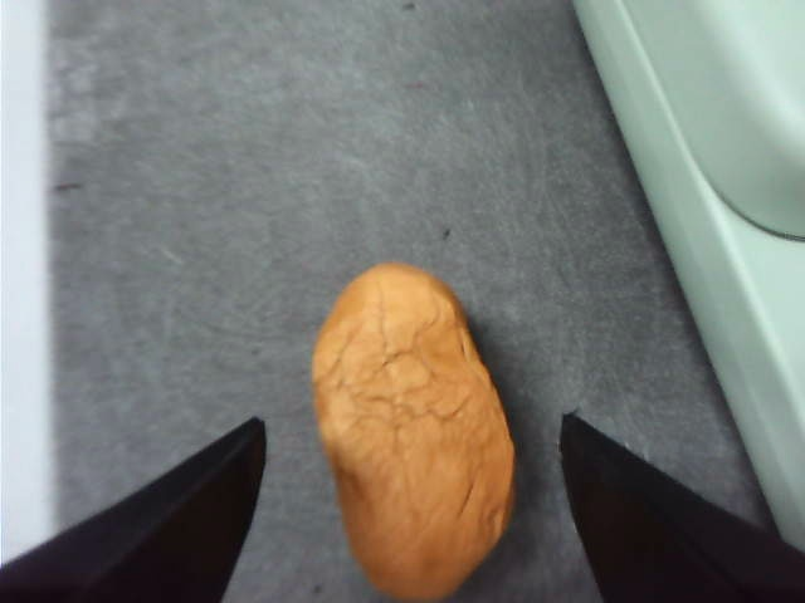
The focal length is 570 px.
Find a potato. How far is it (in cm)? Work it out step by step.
Position in the image: (413, 493)
Edge pixels: (324, 454), (502, 407)
Apparent size = √((502 − 324)² + (454 − 407)²) = 184 px
Actual size ≈ 4.9 cm
Distance = focal length × actual size ÷ apparent size = 570 × 4.9 ÷ 184 = 15.2 cm
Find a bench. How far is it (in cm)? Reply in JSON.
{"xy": [189, 225], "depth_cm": 21.3}
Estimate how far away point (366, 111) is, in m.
0.233
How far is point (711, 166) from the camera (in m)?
0.157
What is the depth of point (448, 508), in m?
0.140
